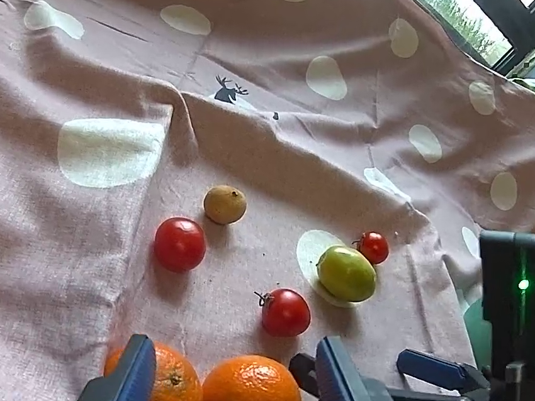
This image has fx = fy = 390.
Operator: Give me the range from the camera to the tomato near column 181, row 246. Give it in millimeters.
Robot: 205 mm.
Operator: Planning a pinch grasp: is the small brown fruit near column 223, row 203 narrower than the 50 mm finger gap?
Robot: Yes.
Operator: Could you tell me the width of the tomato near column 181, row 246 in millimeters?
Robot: 28 mm.
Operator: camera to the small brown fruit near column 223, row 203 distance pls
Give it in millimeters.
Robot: 242 mm.
